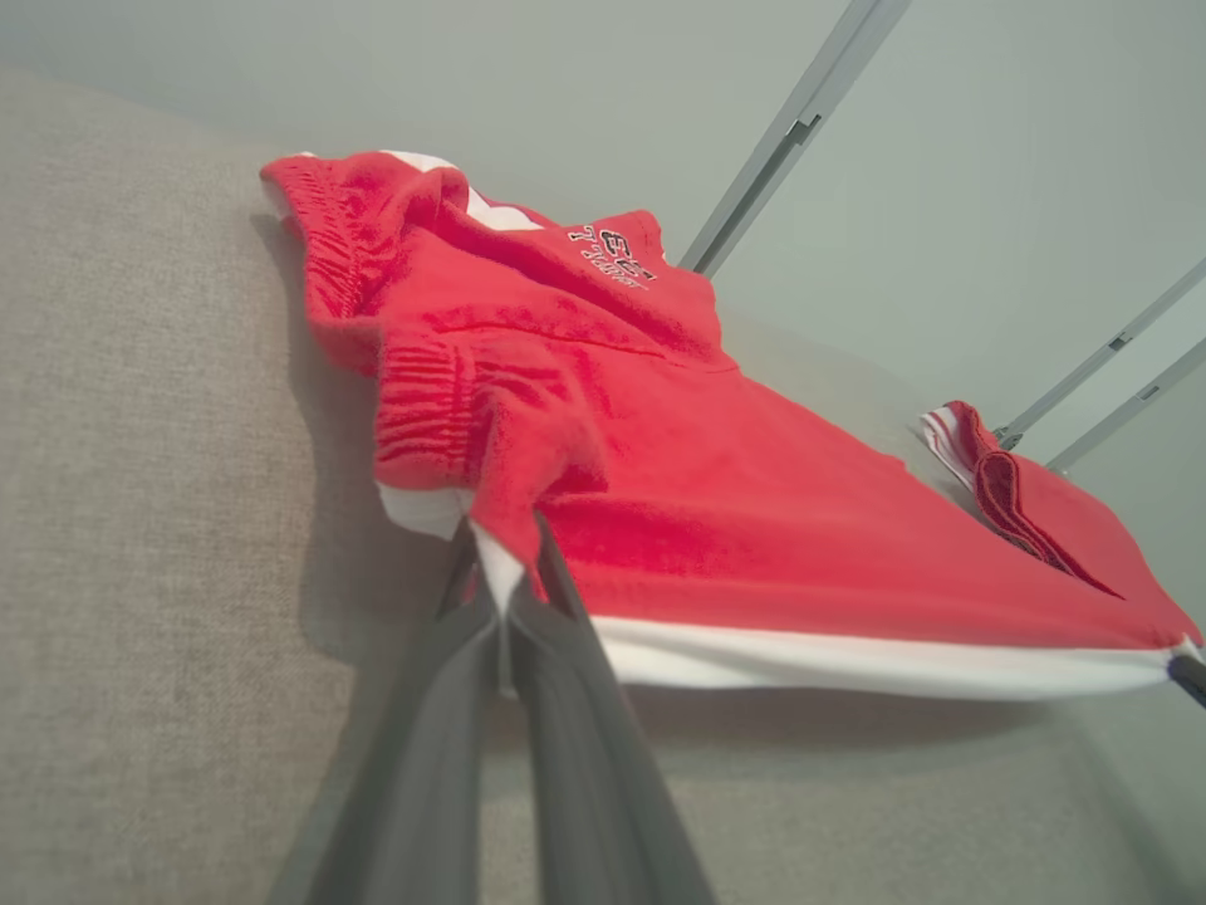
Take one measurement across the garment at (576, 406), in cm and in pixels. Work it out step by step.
Physical span ≈ 28.3 cm
Opposite edges: (262, 173), (965, 696)
Apparent span = √((965 - 262)² + (696 - 173)²) = 876 px
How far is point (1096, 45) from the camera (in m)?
0.731
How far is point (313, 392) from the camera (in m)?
0.181
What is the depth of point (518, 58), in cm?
62.1
